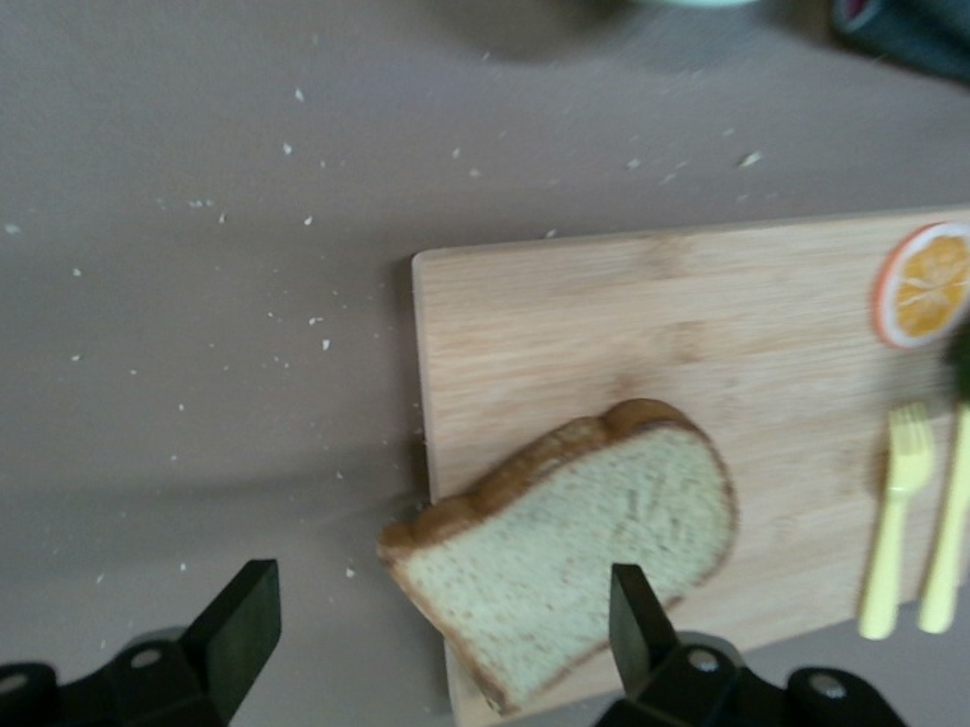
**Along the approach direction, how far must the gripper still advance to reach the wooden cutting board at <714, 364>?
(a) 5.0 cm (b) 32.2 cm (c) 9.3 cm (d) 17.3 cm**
c

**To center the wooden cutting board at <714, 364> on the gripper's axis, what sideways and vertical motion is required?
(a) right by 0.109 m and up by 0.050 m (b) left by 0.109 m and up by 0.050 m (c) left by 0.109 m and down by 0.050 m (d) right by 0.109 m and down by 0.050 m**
a

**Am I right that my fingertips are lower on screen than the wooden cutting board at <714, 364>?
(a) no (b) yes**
b

